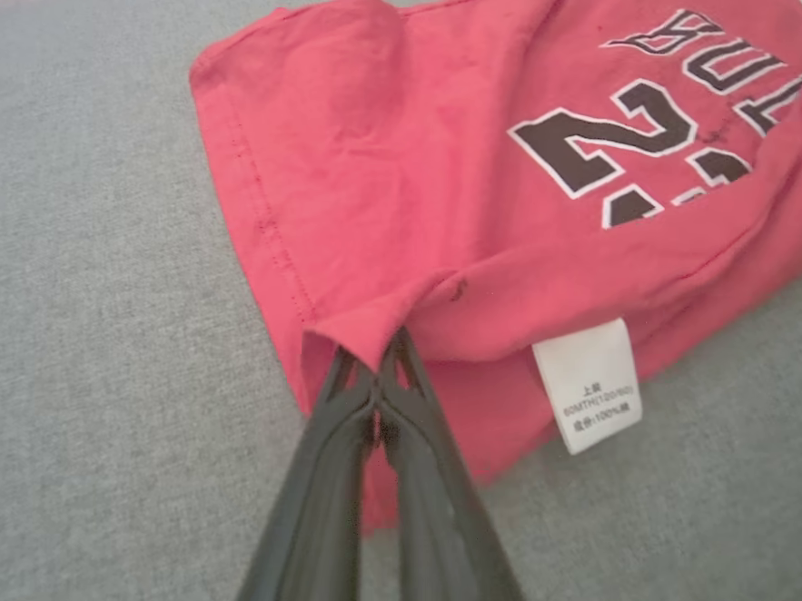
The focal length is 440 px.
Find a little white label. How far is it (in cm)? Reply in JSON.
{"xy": [586, 363], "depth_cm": 12.4}
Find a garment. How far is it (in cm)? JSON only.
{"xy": [538, 157], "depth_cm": 18.1}
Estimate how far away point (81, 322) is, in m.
0.148
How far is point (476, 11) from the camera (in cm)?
22.4
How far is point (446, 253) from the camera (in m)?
0.154
